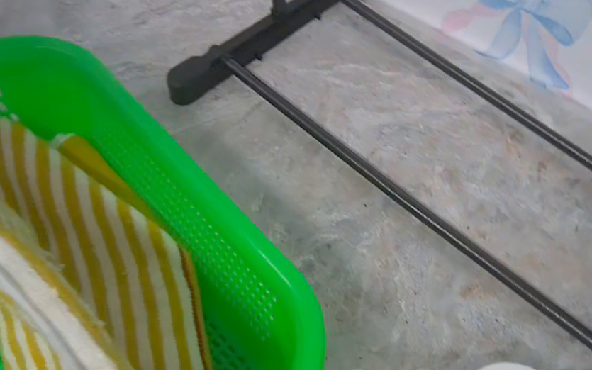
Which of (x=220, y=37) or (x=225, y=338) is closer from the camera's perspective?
(x=225, y=338)

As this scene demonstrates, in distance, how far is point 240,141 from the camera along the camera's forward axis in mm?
521

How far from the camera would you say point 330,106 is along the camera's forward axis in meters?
0.550

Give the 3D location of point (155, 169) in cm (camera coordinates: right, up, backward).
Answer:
(-10.1, 0.9, -40.0)

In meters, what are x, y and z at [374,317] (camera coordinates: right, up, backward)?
(0.070, -0.108, -0.407)

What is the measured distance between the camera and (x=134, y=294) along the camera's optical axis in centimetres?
38.5

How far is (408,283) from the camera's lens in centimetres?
42.5

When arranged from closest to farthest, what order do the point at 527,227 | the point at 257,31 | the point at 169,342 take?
1. the point at 169,342
2. the point at 527,227
3. the point at 257,31

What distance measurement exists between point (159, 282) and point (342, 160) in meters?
0.210

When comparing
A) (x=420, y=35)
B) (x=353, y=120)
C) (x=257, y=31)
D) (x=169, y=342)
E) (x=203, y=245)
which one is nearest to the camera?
(x=169, y=342)

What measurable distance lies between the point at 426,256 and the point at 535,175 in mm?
173

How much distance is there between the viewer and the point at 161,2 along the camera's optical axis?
645 millimetres

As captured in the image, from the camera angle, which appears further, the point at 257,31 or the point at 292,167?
the point at 257,31

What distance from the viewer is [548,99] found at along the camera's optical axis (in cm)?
57.2

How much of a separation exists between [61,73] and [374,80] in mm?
310

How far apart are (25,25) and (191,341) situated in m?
0.422

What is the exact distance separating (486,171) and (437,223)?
103mm

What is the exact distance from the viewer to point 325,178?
0.494m

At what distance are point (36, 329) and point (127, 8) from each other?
1.512 feet

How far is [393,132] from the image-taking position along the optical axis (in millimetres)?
531

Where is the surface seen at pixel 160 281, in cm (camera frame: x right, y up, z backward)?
(-9.7, -7.0, -39.1)

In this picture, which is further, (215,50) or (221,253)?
(215,50)

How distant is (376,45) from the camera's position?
0.614 m
